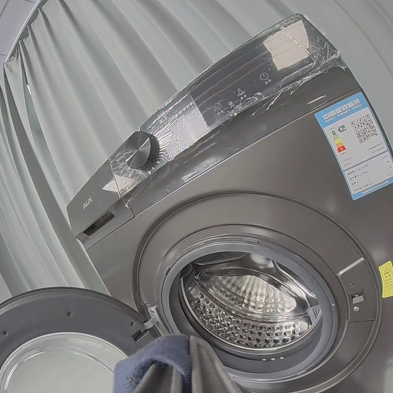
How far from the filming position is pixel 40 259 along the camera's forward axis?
1386 mm

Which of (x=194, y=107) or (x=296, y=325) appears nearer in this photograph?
(x=194, y=107)

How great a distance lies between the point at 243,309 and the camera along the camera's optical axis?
593mm

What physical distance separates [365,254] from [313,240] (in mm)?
73

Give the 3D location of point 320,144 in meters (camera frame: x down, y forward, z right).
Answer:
(-0.065, 0.218, 0.144)

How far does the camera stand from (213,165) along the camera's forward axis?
10.79 inches

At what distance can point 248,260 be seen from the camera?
1.909 ft

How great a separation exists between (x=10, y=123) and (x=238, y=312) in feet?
6.926

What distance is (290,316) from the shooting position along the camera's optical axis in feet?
1.742

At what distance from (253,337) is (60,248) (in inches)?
54.73

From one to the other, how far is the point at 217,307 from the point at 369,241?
512mm

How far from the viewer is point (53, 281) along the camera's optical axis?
4.491 ft

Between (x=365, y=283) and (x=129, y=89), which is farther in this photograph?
(x=129, y=89)

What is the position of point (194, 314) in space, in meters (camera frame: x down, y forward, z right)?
(0.280, 0.433, -0.002)

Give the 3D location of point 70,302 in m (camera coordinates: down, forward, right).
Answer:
(0.191, 0.298, -0.234)

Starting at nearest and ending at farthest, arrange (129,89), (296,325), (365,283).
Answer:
(365,283) → (296,325) → (129,89)

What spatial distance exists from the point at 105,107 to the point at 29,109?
813mm

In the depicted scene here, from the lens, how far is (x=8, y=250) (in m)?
1.724

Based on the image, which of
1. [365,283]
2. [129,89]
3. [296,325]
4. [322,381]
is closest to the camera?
[365,283]

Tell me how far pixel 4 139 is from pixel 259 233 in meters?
2.167

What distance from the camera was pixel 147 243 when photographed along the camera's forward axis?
1.178 ft

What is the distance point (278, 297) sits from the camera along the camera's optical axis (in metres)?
0.556

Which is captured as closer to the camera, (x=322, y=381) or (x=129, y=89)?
(x=322, y=381)
